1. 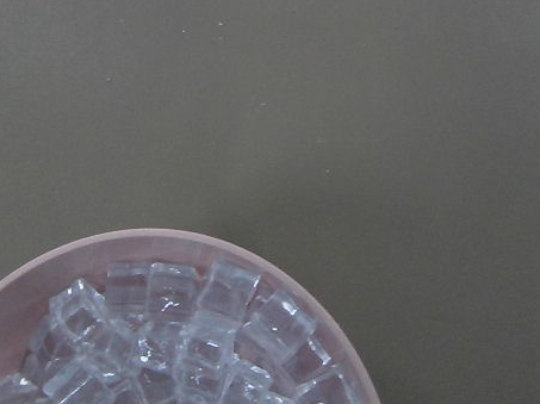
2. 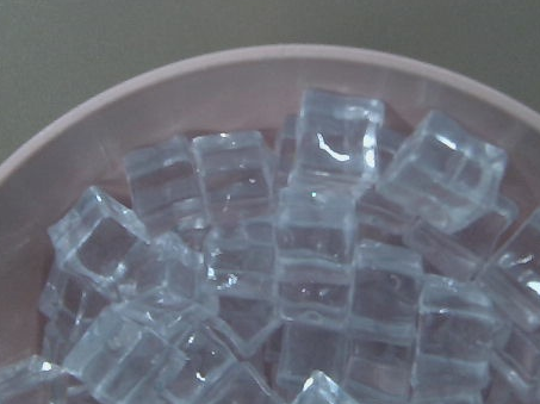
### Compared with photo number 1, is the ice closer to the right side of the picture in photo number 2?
Yes

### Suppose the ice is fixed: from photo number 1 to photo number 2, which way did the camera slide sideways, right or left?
Left

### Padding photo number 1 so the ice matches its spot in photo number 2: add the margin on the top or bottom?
Bottom

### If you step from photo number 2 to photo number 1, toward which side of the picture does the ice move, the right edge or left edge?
Left edge

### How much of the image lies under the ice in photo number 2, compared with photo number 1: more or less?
More

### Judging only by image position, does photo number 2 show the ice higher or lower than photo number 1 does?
Higher

